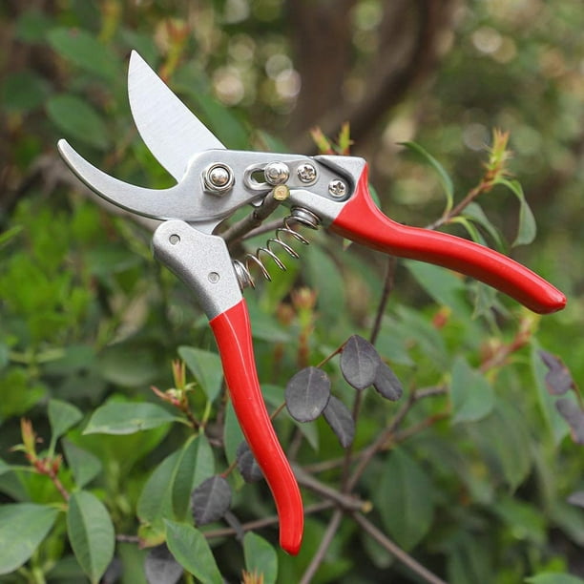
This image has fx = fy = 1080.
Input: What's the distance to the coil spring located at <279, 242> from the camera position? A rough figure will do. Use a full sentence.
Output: In this image, the depth of the coil spring located at <279, 242> is roughly 409 millimetres.
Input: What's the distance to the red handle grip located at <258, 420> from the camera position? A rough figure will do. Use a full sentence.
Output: In this image, the depth of the red handle grip located at <258, 420> is roughly 394 millimetres.
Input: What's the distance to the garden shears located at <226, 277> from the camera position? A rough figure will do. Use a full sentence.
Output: In this image, the depth of the garden shears located at <226, 277> is roughly 413 millimetres.
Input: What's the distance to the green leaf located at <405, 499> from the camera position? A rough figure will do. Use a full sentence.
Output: In this image, the depth of the green leaf located at <405, 499> is roughly 562 millimetres.
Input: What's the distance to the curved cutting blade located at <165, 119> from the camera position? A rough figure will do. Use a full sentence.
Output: In this image, the depth of the curved cutting blade located at <165, 119> is roughly 432 millimetres.
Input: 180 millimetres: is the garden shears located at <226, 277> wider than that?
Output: No
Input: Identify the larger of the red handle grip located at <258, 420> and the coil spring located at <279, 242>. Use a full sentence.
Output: Comparing the real dimensions of the red handle grip located at <258, 420> and the coil spring located at <279, 242>, the bigger is the red handle grip.
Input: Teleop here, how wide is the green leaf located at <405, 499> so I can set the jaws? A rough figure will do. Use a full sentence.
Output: The real width of the green leaf located at <405, 499> is roughly 30 millimetres.
